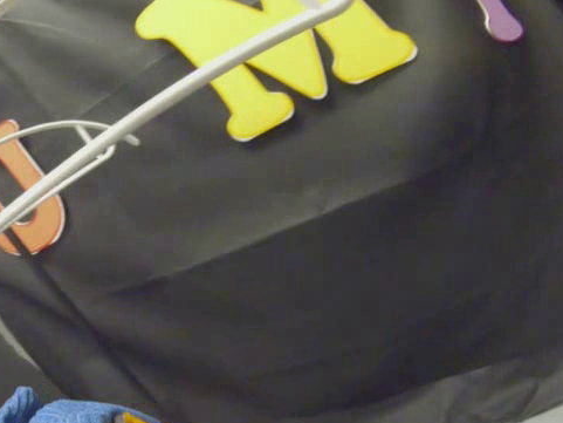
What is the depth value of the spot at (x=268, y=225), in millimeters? Approx. 635 millimeters
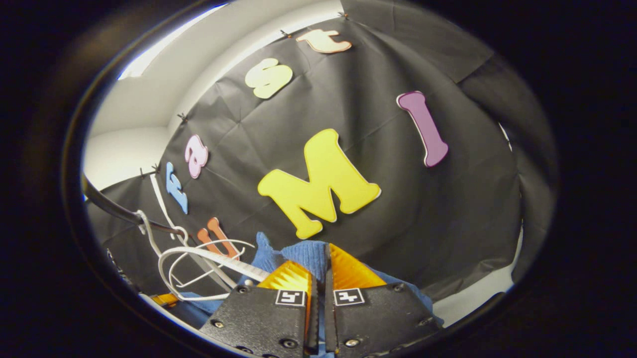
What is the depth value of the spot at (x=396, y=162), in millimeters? Approx. 441 millimeters
